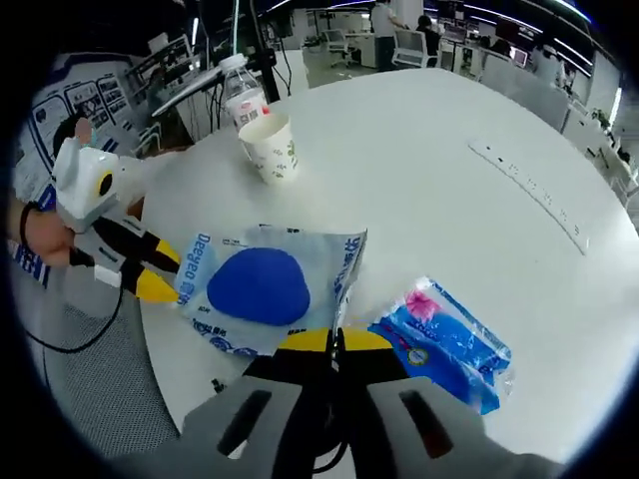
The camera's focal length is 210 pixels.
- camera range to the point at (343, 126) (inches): 13.6
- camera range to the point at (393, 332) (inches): 5.4
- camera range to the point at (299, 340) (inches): 3.5
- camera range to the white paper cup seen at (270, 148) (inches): 8.5
